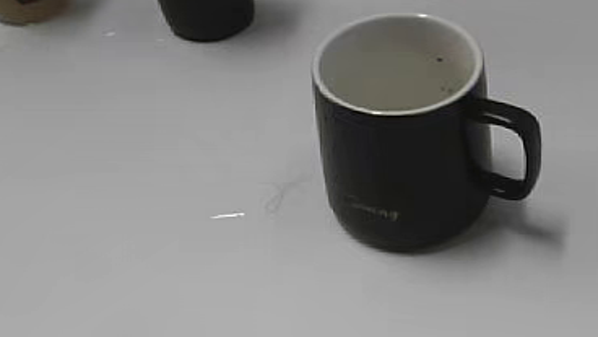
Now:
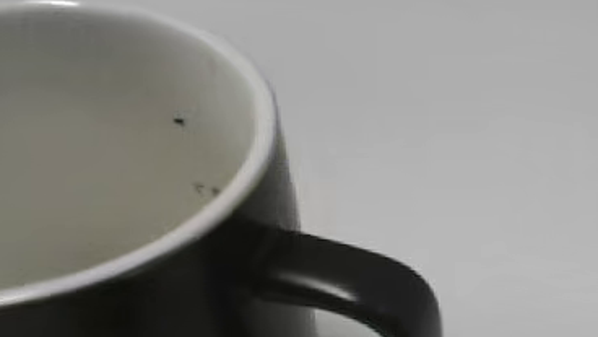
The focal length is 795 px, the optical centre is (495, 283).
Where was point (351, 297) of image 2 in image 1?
[508, 120]
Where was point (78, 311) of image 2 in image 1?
[427, 119]
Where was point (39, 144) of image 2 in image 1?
[385, 70]
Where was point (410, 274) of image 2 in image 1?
[530, 115]
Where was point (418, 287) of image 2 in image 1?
[533, 120]
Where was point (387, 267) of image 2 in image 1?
[521, 112]
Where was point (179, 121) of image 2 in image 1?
[440, 59]
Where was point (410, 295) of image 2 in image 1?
[530, 123]
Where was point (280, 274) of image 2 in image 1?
[482, 113]
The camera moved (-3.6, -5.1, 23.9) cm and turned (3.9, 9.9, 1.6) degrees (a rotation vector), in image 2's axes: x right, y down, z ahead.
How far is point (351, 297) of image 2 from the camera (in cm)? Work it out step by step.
Same point in image 1: (508, 120)
Lens distortion: small
Without the rotation = (508, 120) rotated by (-3.9, -9.9, -1.6) degrees = (366, 176)
Disparity in y = 176 − 297 = -121 px
Pixels from centre = 176 − 283 = -107 px
Depth = (focal length × move down − pixels from centre × move ahead) ÷ disparity = (795 × (-5.1) − (-107) × 23.9) ÷ (-121) = (-4054.5 − (-2557.3)) ÷ (-121) = -1497.2 ÷ (-121) = 12.4 cm
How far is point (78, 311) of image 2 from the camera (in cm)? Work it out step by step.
Same point in image 1: (427, 119)
Lens distortion: small
Without the rotation = (427, 119) rotated by (-3.9, -9.9, -1.6) degrees = (283, 175)
Disparity in x = 283 − 78 = 205 px
Pixels from centre = 283 − 495 = -212 px
Depth = (focal length × move right − pixels from centre × move ahead) ÷ disparity = (795 × (-3.6) − (-212) × 23.9) ÷ 205 = (-2862 − (-5066.8)) ÷ 205 = 2204.8 ÷ 205 = 10.8 cm
